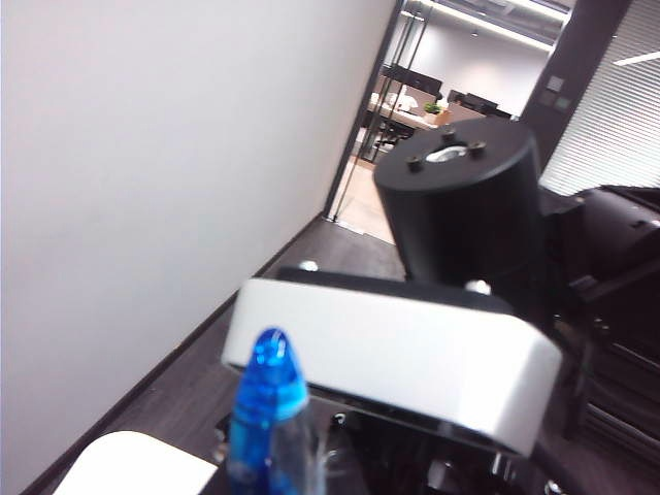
Q: Quick one: depth of the spot at pixel <579, 123>?
A: 105.1in
Q: Quick one: depth of the spot at pixel <61, 220>?
A: 30.3in
Q: Quick one: depth of the spot at pixel <492, 475>?
A: 6.0in
